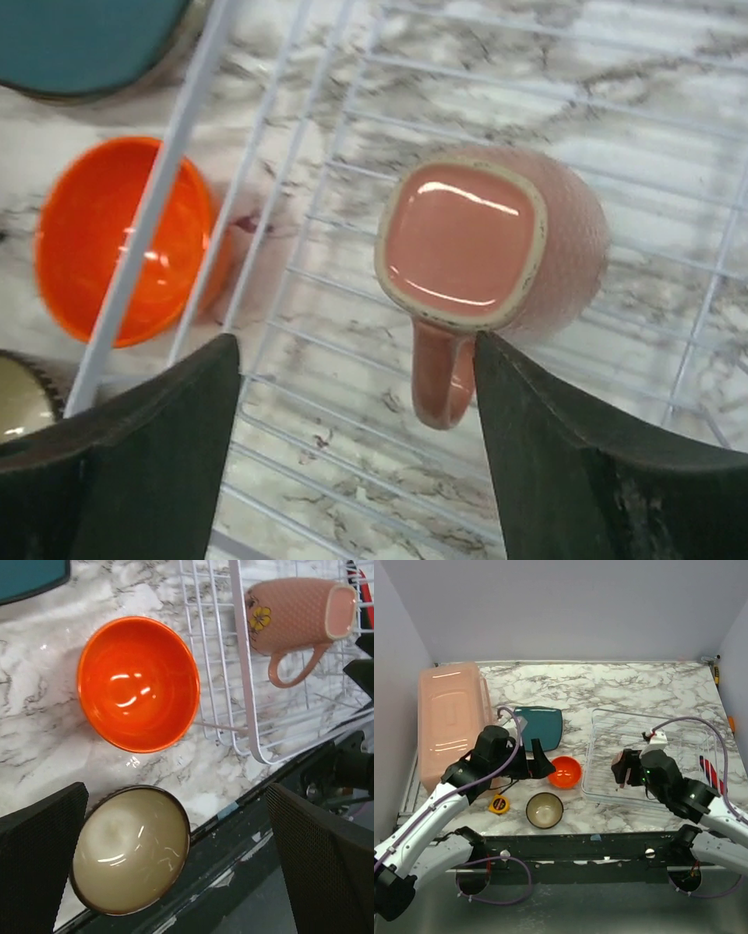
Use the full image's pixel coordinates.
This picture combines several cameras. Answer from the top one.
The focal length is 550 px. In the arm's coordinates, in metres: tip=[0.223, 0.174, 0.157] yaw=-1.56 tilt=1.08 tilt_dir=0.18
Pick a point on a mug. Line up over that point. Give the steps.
Mug: pixel (490, 238)
Going straight down, the gripper lands at: (453, 361)
Gap right in the image ≈ 0.036 m
Gap up in the image ≈ 0.028 m
Image right, in the arm's axes = (cos(yaw), sin(yaw)) = (cos(-1.56), sin(-1.56)) = (0.011, -1.000)
Image up, in the arm's axes = (-sin(yaw), cos(yaw)) = (1.000, 0.011)
Move = gap right · image right + gap up · image up = 0.036 · (0.011, -1.000) + 0.028 · (1.000, 0.011) = (0.028, -0.036) m
Target = tip + move = (0.223, 0.174) + (0.028, -0.036) = (0.251, 0.138) m
Length of the move = √(0.028² + (-0.036)²) = 0.046 m
Lined up to begin with (within 0.02 m)? 0.046 ≥ 0.02, so no
